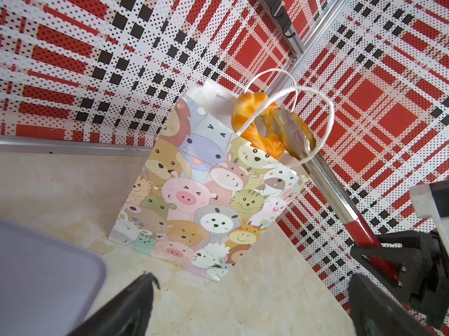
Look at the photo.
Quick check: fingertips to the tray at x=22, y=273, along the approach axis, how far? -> 0.102 metres
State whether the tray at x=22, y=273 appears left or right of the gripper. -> left
